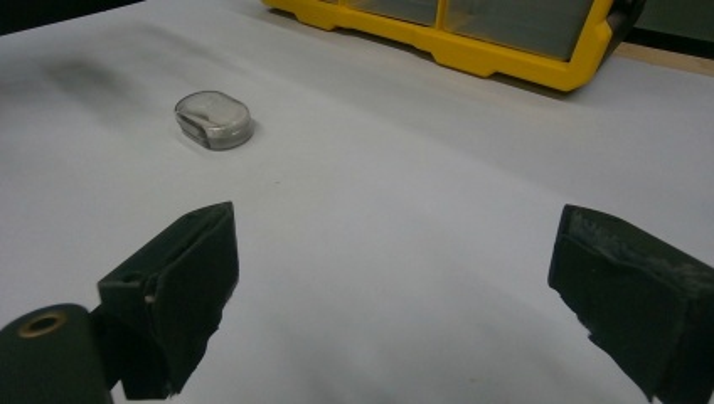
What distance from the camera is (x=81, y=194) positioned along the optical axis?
233 millimetres

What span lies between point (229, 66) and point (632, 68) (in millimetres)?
375

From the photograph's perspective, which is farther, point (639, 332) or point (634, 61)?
point (634, 61)

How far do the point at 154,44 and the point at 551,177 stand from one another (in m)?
0.420

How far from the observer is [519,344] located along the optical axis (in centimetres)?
15.6

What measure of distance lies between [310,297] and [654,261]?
138mm

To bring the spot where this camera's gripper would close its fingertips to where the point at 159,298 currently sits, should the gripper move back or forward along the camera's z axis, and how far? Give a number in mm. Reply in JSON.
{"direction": "back", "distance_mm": 53}

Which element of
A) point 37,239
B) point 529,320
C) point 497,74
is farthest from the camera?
point 497,74

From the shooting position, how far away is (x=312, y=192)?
22.6 centimetres

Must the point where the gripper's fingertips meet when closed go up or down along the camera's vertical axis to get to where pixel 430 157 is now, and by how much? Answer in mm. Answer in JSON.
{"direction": "up", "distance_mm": 36}

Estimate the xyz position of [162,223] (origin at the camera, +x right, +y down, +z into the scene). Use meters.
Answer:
(-0.113, 0.013, 0.213)

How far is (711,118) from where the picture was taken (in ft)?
0.883

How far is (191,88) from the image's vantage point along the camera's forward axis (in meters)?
0.328

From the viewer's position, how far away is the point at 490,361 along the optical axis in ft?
0.496

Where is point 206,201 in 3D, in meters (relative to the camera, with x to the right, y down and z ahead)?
(-0.092, 0.000, 0.225)

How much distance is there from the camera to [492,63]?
1.018 feet

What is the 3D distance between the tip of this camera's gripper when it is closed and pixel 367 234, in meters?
0.090

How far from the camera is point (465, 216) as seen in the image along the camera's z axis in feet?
0.685

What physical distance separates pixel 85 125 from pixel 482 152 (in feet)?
1.006

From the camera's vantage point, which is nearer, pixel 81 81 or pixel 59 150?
pixel 59 150

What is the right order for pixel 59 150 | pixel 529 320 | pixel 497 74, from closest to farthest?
1. pixel 529 320
2. pixel 59 150
3. pixel 497 74

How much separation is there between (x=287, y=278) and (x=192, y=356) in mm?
114

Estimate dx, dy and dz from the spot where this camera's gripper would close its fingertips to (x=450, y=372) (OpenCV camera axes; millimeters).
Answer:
(29, 63, 36)

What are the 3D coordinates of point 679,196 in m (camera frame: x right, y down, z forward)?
(0.191, -0.003, 0.215)

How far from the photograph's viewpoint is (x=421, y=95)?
1.009ft

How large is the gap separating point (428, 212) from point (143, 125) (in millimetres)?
232

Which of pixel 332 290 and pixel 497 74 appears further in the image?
pixel 497 74
